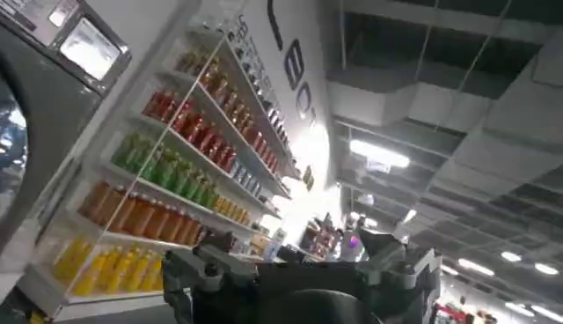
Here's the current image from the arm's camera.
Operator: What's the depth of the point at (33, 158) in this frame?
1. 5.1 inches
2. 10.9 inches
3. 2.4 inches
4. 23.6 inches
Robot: 4
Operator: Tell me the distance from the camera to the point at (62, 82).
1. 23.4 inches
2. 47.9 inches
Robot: 1
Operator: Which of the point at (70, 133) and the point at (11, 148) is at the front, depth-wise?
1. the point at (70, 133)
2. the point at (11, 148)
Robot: 2
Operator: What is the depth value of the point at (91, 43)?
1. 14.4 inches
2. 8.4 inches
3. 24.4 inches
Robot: 3
